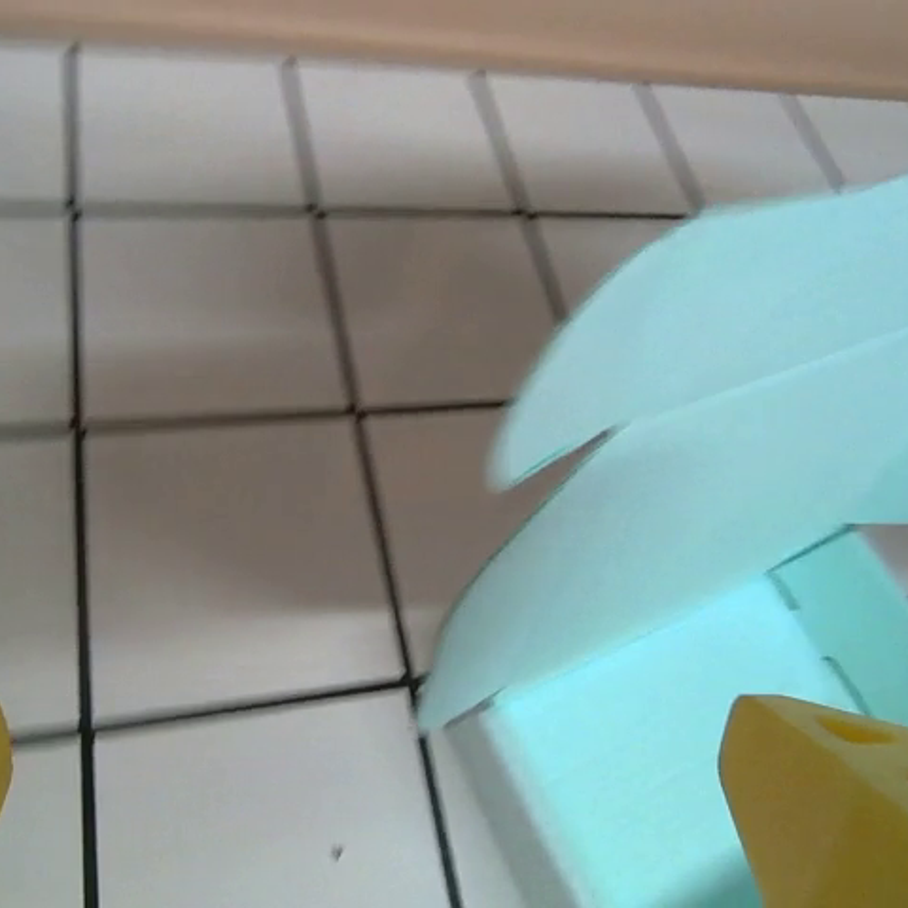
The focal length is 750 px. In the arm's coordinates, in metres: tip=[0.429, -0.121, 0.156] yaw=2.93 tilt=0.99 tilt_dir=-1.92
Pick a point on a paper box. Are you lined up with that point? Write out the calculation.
Paper box: pixel (763, 367)
Spot straight below the gripper: (259, 814)
Gap right in the picture ~ 0.078 m
Gap up in the picture ~ 0.069 m
Picture right, in the arm's axes = (cos(yaw), sin(yaw)) = (cos(2.93), sin(2.93)) = (-0.978, 0.210)
Picture up, in the arm's axes = (-sin(yaw), cos(yaw)) = (-0.210, -0.978)
Move = gap right * picture right + gap up * picture up = 0.078 * (-0.978, 0.210) + 0.069 * (-0.210, -0.978) = (-0.091, -0.051) m
New position = tip + move = (0.429, -0.121) + (-0.091, -0.051) = (0.338, -0.172) m
Distance to move = sqrt((-0.091)**2 + (-0.051)**2) = 0.104 m
Lined up (within 0.02 m)? 0.104 >= 0.02, so no
